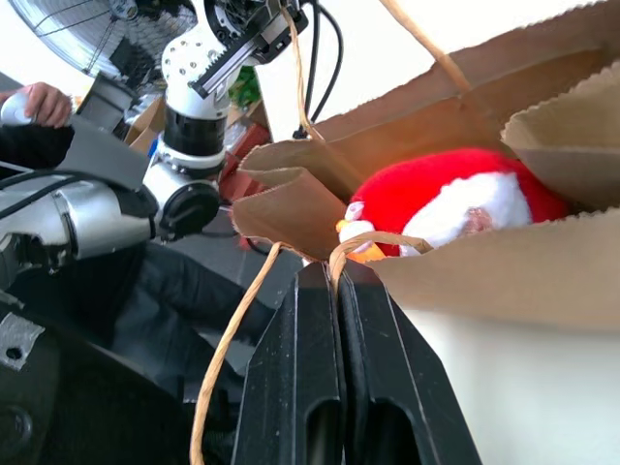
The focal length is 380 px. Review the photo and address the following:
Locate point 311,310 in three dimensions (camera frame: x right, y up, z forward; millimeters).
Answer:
(1, -14, 70)

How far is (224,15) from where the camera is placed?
223 mm

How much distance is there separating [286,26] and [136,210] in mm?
217

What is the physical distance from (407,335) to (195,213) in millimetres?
323

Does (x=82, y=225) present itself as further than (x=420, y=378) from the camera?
Yes

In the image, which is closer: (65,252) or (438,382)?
(438,382)

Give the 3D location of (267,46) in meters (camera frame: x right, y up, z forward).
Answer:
(-0.021, 0.105, 0.214)

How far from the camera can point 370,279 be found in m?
0.078

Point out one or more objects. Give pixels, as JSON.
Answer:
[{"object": "Santa plush", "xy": [455, 203]}]

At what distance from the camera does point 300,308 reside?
70 mm

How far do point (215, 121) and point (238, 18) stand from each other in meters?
0.112

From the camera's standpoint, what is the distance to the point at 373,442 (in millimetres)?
59

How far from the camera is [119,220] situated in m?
0.334

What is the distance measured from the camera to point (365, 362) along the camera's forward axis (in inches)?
2.37

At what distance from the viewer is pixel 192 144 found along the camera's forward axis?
1.075 ft

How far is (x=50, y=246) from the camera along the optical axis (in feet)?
0.985

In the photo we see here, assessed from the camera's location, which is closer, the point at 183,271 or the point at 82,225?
the point at 82,225
